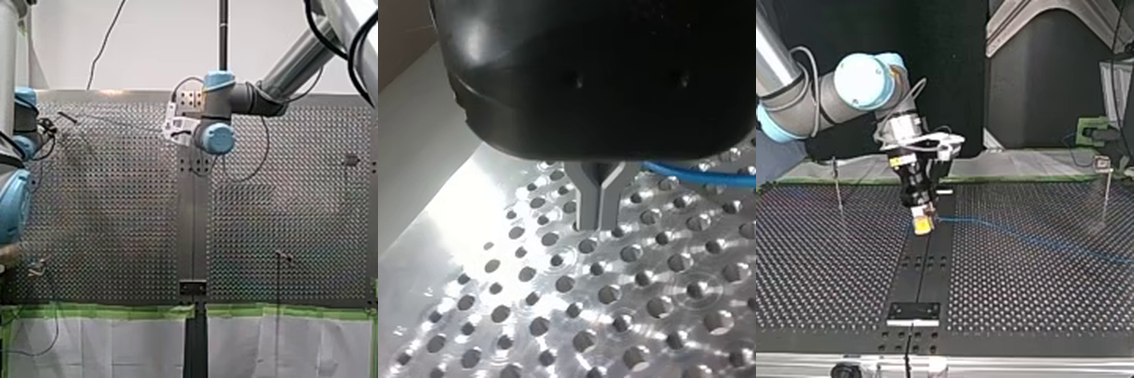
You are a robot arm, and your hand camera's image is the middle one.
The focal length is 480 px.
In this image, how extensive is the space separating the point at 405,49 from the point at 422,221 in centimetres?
270.3

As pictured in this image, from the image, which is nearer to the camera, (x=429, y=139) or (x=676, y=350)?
(x=676, y=350)

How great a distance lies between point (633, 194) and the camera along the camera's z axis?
0.212 metres

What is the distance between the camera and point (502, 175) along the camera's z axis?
10.32 inches

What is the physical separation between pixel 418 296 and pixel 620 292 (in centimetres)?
9.5

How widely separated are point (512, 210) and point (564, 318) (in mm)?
76

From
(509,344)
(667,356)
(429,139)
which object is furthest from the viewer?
(429,139)

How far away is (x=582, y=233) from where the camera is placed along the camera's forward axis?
0.674 ft

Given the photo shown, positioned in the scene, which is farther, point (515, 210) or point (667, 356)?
point (515, 210)

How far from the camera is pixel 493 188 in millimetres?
256

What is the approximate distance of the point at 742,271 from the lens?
0.538 feet

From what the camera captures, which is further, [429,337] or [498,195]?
[498,195]

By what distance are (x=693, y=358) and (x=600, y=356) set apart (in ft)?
0.100

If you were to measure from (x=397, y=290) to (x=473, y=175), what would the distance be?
7.9cm

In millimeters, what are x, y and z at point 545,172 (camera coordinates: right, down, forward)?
(-11, -9, 250)

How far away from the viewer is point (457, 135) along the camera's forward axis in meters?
1.887

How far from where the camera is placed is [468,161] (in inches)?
11.28

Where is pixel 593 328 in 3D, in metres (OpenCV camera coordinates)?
(0.009, 0.049, 0.168)

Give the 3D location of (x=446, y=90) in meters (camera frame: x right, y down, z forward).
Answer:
(-0.571, -0.466, 2.277)

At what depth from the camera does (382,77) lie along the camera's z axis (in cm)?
259.9

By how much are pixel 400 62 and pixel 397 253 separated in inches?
105.64

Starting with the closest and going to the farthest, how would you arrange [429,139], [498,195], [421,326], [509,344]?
[509,344] < [421,326] < [498,195] < [429,139]

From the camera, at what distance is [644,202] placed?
0.677 feet
